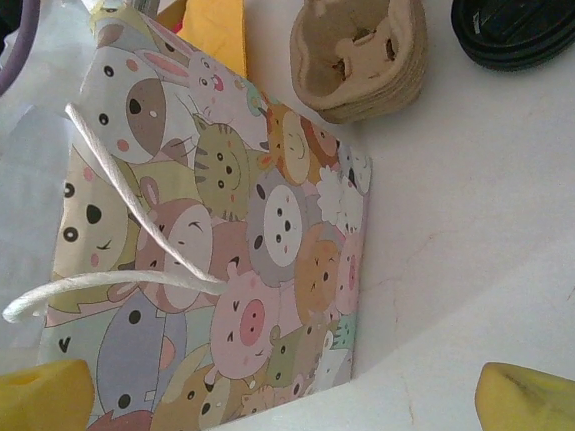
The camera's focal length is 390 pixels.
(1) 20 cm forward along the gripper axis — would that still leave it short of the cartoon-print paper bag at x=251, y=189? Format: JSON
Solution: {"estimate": false}
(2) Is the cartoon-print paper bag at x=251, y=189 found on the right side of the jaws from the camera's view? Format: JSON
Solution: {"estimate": false}
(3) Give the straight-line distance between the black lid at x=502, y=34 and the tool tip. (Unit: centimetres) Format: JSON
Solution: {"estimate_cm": 31.6}
